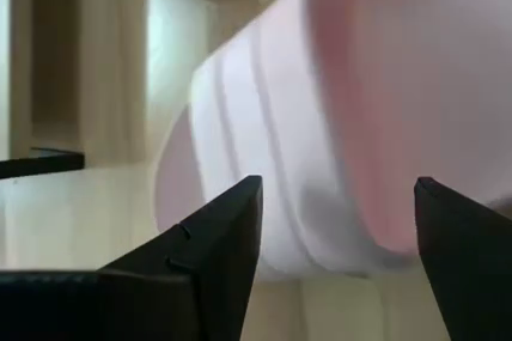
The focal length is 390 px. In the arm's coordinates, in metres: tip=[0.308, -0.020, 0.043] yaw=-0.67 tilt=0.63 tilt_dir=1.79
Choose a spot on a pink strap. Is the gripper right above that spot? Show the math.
Pink strap: pixel (330, 138)
Where the gripper would land: (407, 177)
Error right in the image: about -0.012 m
Error up in the image: about 0.016 m
Image right, in the arm's axes = (cos(yaw), sin(yaw)) = (cos(-0.67), sin(-0.67)) = (0.784, -0.621)
Image up, in the arm's axes = (-sin(yaw), cos(yaw)) = (0.621, 0.784)
Move = error right * image right + error up * image up = -0.012 * (0.784, -0.621) + 0.016 * (0.621, 0.784) = (0.001, 0.020) m
Goal = tip + move = (0.308, -0.020) + (0.001, 0.020) = (0.309, 0.000) m
Length of the move = sqrt(0.001^2 + 0.020^2) = 0.02002 m
Lined up (within 0.02 m)? 0.02002 >= 0.02, so no
